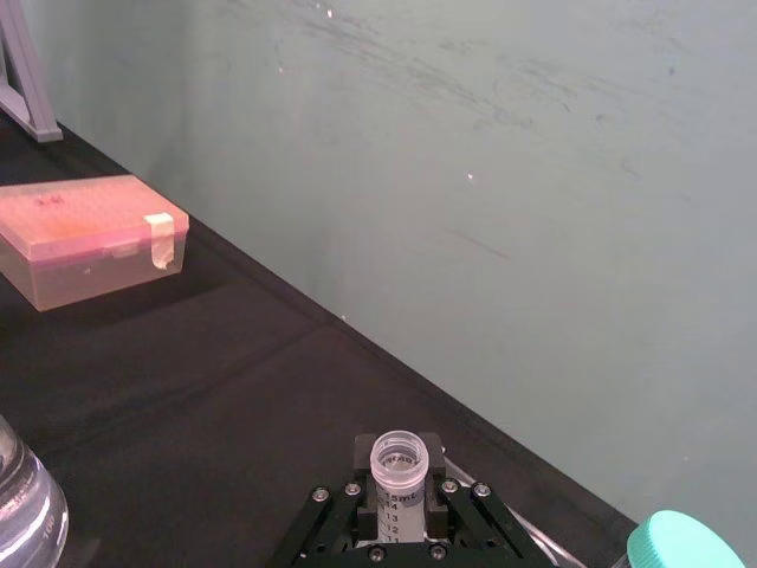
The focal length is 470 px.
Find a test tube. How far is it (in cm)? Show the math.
Location: (400, 454)
Opposite edges: (377, 486), (424, 486)
Span in the image = 424 - 377 = 47 px
True span ≈ 1.4 cm
Depth = focal length × true span / span in the image = 470 × 1.4 / 47 = 14.0 cm
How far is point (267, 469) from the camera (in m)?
0.276
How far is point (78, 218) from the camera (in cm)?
33.0
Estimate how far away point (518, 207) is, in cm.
64.6
